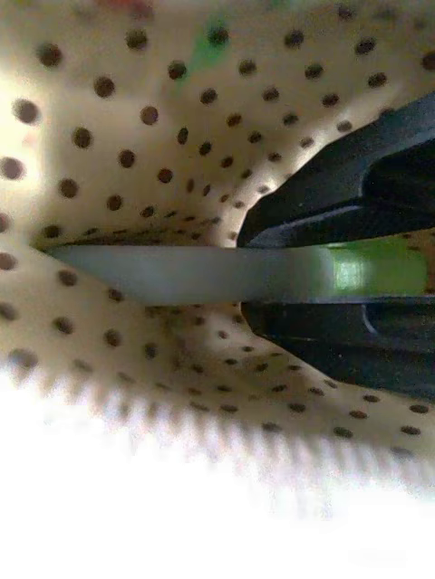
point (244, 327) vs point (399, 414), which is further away My answer is point (244, 327).
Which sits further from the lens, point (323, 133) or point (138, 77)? Point (323, 133) is the more distant one.
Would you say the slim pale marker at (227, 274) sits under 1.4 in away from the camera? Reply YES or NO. NO.
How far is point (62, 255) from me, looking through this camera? About 2.7 in from the camera.
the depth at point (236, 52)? Maybe 2.8 in.
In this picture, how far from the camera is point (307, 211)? Point (307, 211) sits about 2.6 in away.
